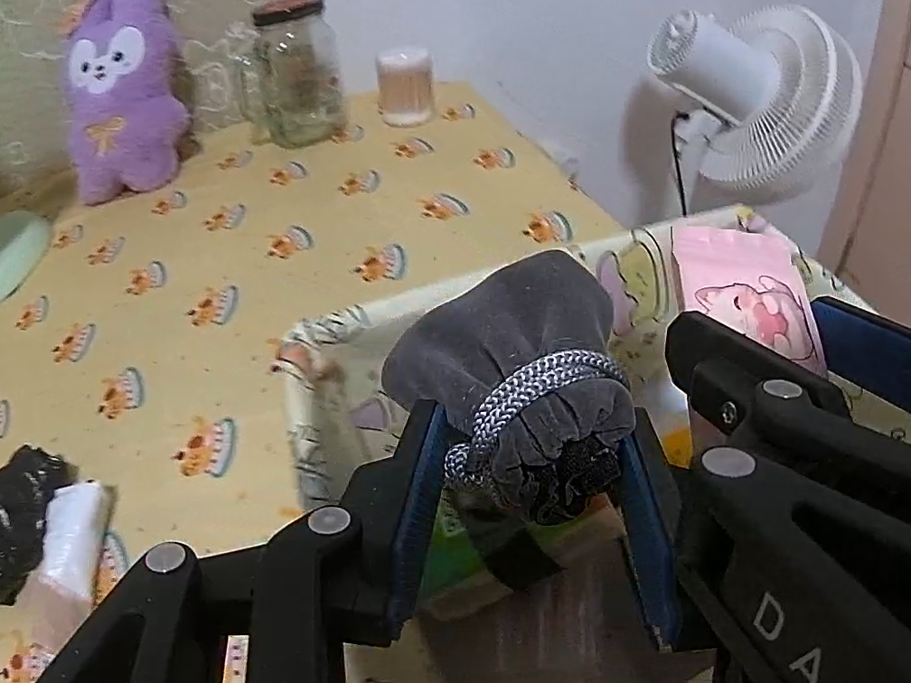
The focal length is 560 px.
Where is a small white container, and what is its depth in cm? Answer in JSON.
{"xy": [406, 72], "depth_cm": 50.9}
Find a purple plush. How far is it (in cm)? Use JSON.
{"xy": [129, 121], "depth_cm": 41.1}
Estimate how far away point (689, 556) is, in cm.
6.4
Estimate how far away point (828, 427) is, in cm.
7.1
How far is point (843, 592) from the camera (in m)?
0.041
